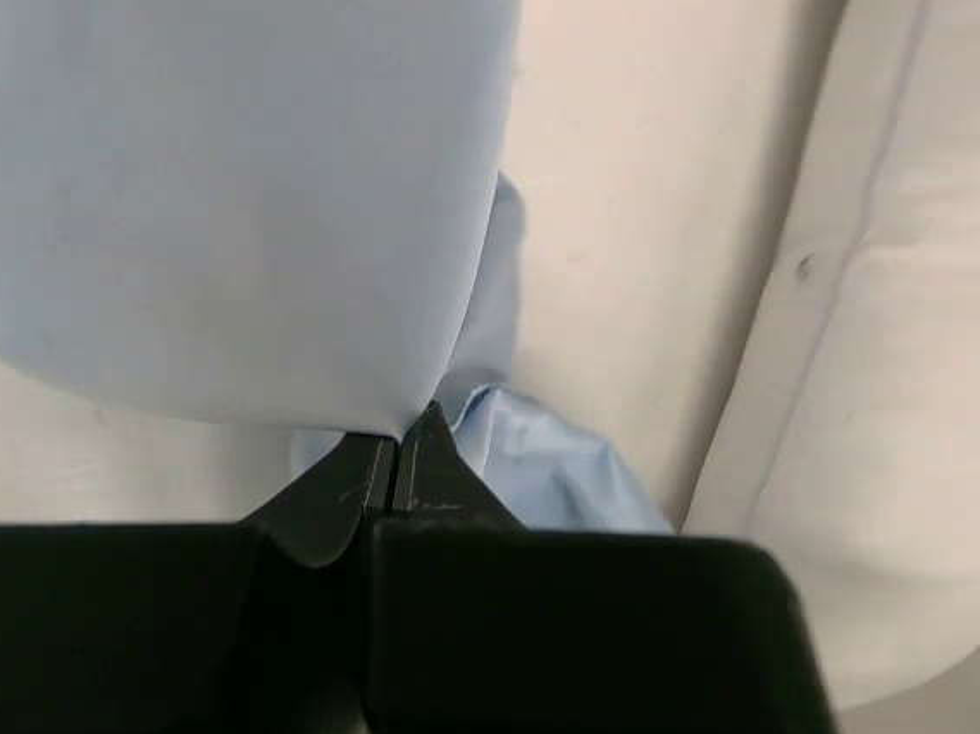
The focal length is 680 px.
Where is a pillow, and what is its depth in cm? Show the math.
Position in the image: (844, 464)
Edge pixels: (832, 52), (832, 693)
Size in pixels = 693 - 52 = 641 px
True size ≈ 43.3 cm
Distance from the camera = focal length × true size / size in pixels = 680 × 43.3 / 641 = 45.9 cm
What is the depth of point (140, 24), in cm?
26.4
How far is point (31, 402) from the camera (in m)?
0.279
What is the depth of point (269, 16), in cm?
28.1
